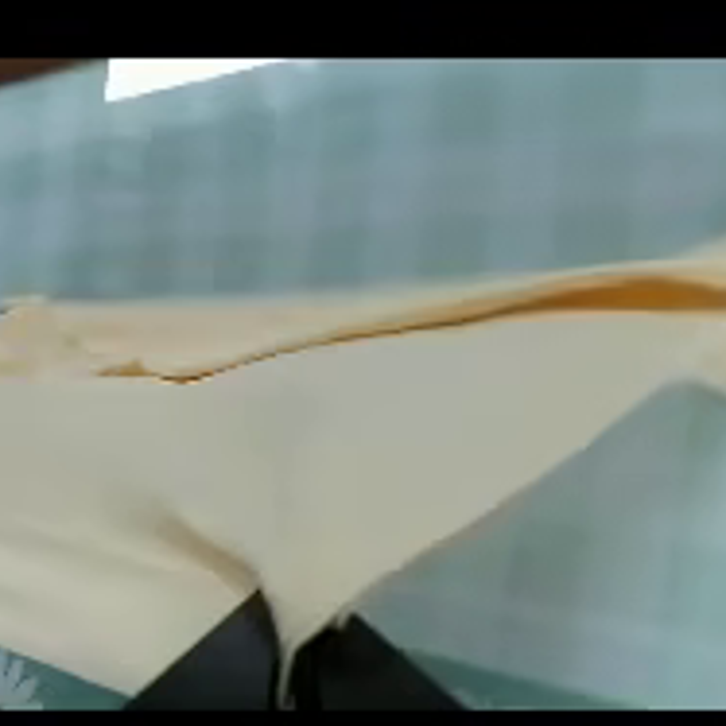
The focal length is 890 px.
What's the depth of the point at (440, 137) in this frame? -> 50.8cm
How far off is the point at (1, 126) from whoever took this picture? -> 70.0cm
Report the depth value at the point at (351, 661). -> 14.6cm
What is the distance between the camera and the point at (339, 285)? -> 53.6cm
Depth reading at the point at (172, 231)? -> 61.2cm
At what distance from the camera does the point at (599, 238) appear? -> 46.1cm
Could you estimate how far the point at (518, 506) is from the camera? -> 44.9cm
